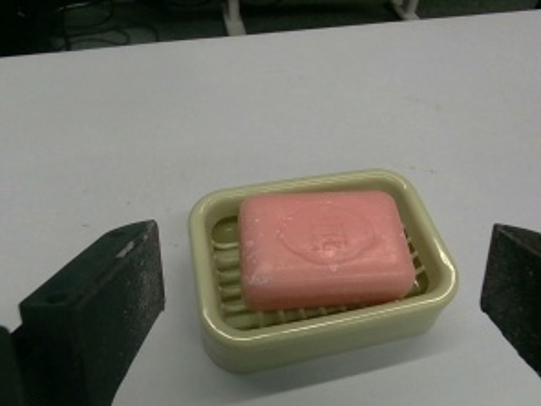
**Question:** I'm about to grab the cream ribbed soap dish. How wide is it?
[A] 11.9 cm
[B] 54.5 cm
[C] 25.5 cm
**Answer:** A

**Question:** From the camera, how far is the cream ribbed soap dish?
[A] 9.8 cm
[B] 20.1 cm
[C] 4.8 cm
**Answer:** B

